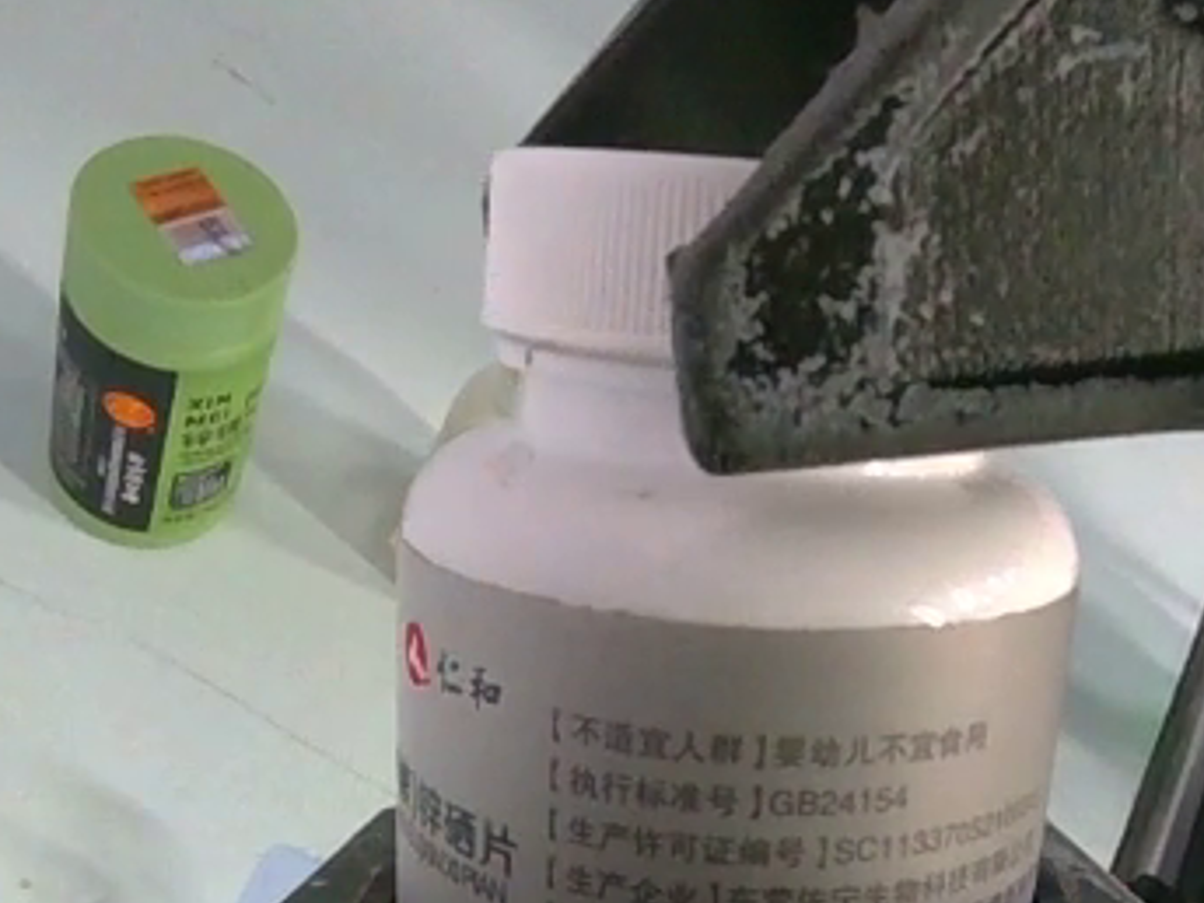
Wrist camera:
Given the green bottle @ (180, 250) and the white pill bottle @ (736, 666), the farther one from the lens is the green bottle.
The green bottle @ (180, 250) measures two inches across.
